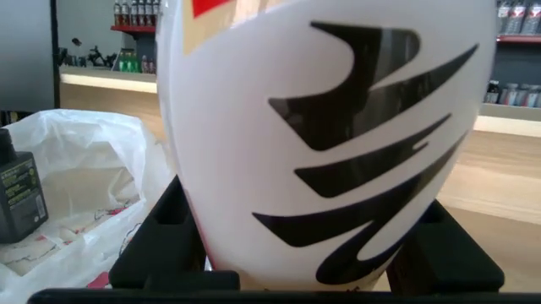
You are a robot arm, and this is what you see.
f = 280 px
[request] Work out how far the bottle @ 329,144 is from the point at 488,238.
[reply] 48.2 cm
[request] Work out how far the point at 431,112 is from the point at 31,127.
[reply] 51.3 cm
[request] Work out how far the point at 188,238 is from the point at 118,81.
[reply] 52.5 cm
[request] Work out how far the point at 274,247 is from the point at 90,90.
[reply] 74.8 cm
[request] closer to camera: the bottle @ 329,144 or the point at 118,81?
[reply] the bottle @ 329,144
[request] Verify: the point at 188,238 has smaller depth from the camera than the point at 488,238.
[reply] yes
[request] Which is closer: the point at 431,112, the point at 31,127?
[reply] the point at 431,112
